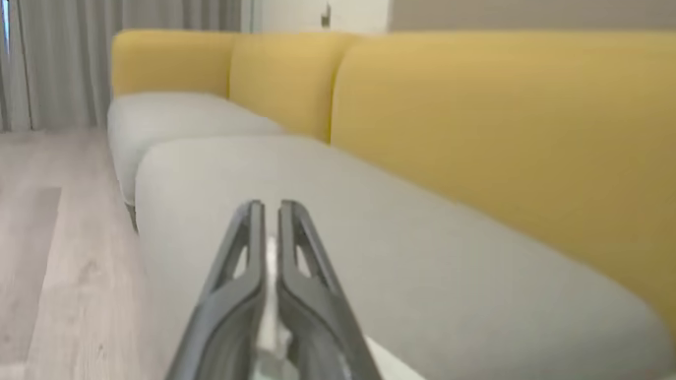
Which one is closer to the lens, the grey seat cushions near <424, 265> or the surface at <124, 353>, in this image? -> grey seat cushions near <424, 265>
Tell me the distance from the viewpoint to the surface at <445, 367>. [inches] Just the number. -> 19.3
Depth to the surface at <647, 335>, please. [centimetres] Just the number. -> 62.8
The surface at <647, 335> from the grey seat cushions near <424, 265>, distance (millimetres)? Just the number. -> 272
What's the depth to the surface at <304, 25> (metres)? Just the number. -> 2.411
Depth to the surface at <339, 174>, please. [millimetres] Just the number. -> 1031
